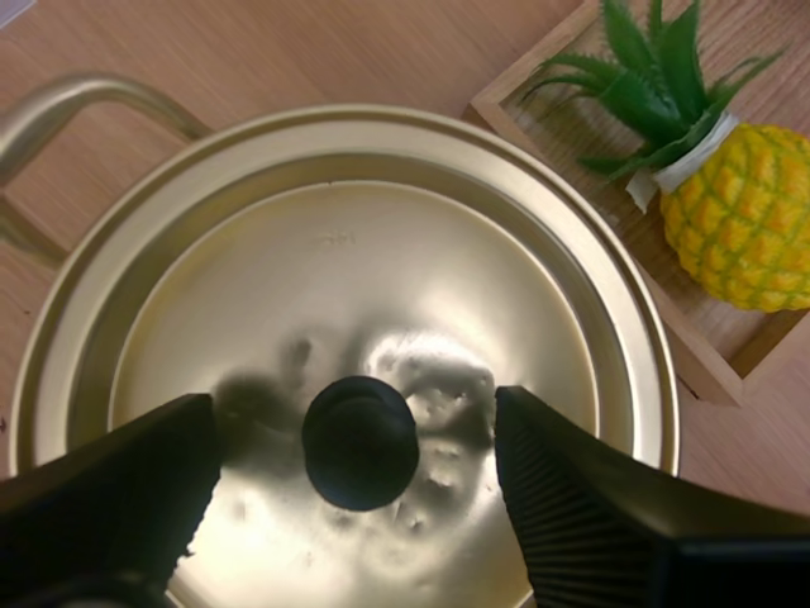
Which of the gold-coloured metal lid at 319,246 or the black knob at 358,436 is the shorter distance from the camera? Closer: the black knob
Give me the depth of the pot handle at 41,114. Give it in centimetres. About 10.7 centimetres from the camera.
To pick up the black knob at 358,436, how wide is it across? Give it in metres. I'd say 0.024 metres.
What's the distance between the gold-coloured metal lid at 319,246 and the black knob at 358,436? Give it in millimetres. Somewhere around 55 millimetres.
